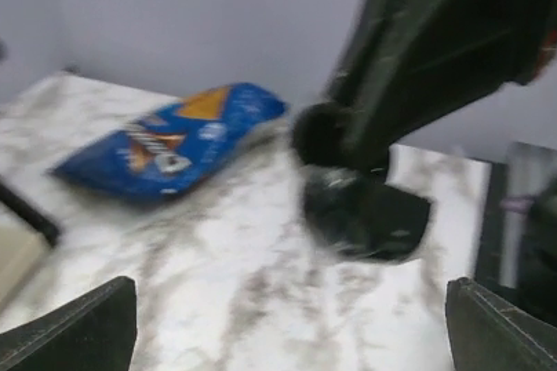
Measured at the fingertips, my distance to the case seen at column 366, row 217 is 3.0 centimeters.
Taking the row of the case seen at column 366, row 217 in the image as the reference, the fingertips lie below it.
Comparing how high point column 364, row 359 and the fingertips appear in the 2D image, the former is lower.
